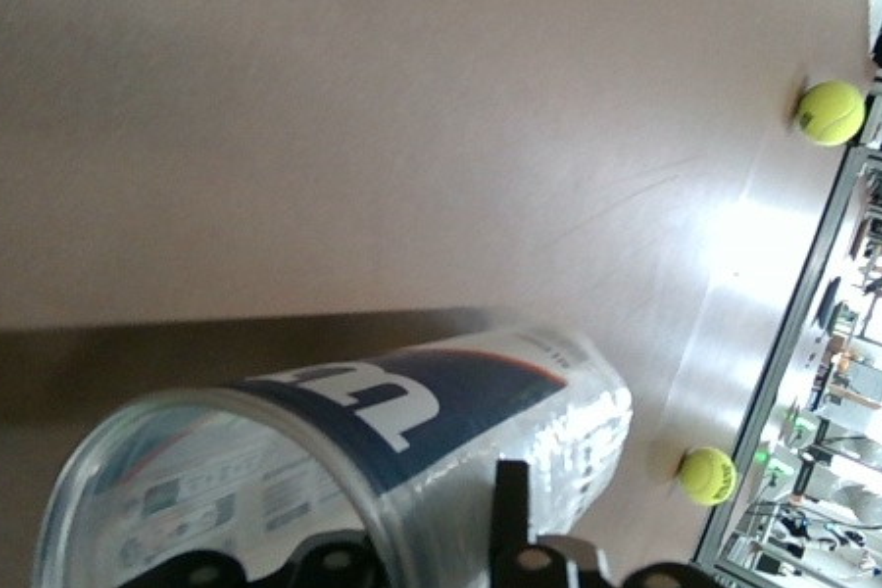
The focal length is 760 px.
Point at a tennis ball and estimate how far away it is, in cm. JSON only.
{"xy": [832, 106], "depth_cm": 76.1}
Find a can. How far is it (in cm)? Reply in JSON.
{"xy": [383, 445], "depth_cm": 13.3}
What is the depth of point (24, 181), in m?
0.133
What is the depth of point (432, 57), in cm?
22.4
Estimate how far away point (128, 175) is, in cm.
15.0
